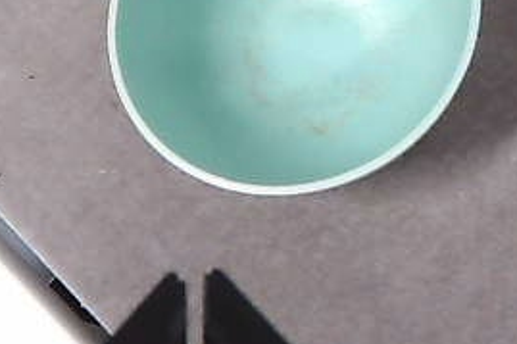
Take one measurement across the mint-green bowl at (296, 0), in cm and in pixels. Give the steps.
Real span ≈ 12.0 cm
Edges: (110, 15), (479, 15)
Span in the image = 479 − 110 = 369 px
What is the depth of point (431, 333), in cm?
28.8
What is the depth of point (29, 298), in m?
0.337
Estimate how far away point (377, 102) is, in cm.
30.5
